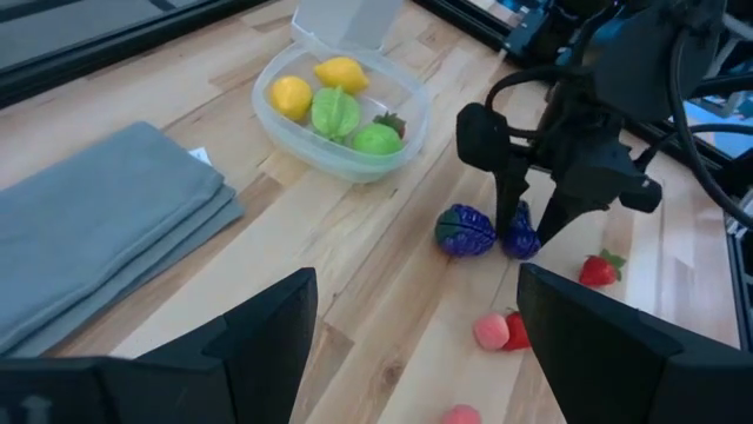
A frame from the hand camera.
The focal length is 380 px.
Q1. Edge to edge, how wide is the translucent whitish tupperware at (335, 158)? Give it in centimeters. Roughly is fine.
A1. 17 centimeters

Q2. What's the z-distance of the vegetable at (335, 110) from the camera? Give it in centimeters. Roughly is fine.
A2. 38 centimeters

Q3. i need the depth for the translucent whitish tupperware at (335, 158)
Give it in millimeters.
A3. 349 millimeters

